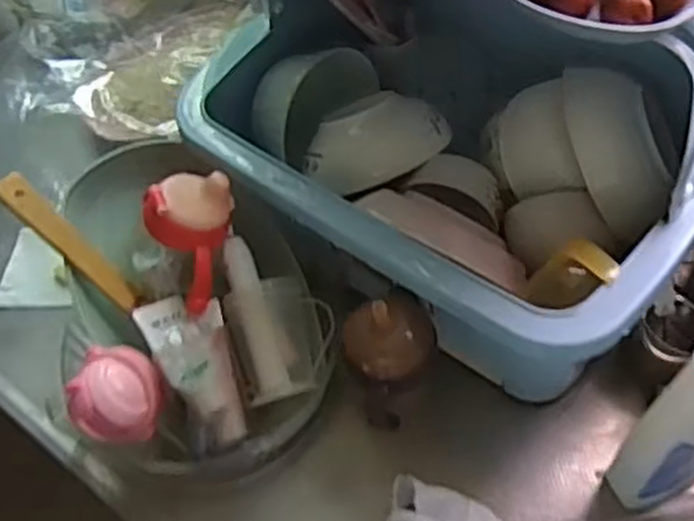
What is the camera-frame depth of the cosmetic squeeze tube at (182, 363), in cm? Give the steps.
Opposite edges: (167, 297), (241, 440)
True size across the view ≈ 13.4 cm
Size in pixels = √((241 - 167)² + (440 - 297)²) = 161 px
Focal length ≈ 770 px
Depth = focal length × true size / size in pixels = 770 × 13.4 / 161 = 64.1 cm
